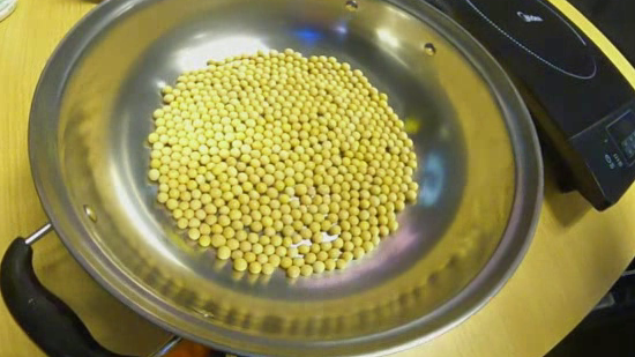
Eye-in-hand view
Comparing how far pixel column 433, row 103 and pixel column 375, row 252 are from the camera, the farther is pixel column 433, row 103.
Comparing how far pixel column 61, row 208 and pixel column 475, row 270 are from the camera, the farther is pixel column 475, row 270.
Comparing how far pixel column 380, row 62 and pixel column 104, row 170 are from the camera, the farther is pixel column 380, row 62.
The distance between the lens and pixel column 350, row 192 is 20.9 cm.
